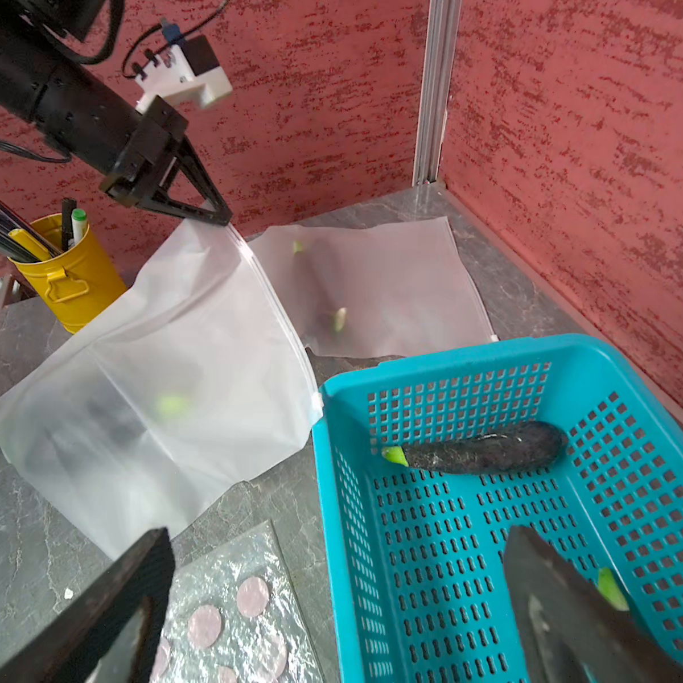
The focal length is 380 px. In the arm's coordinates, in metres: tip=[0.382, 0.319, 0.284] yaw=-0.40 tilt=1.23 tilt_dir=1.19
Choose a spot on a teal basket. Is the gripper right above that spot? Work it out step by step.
Teal basket: at (634, 508)
Spot straight below the gripper: (348, 648)
Error right in the picture ≈ 0.224 m
Error up in the picture ≈ 0.089 m
Picture right, in the arm's axes = (cos(yaw), sin(yaw)) = (cos(-0.40), sin(-0.40)) = (0.921, -0.389)
Picture up, in the arm's axes = (-sin(yaw), cos(yaw)) = (0.389, 0.921)
Move = error right × picture right + error up × picture up = 0.224 × (0.921, -0.389) + 0.089 × (0.389, 0.921) = (0.241, -0.005) m
Goal = tip + move = (0.382, 0.319) + (0.241, -0.005) = (0.623, 0.314) m
Distance to move = √(0.241² + (-0.005)²) = 0.241 m
Lined up (within 0.02 m)? 0.241 ≥ 0.02, so no
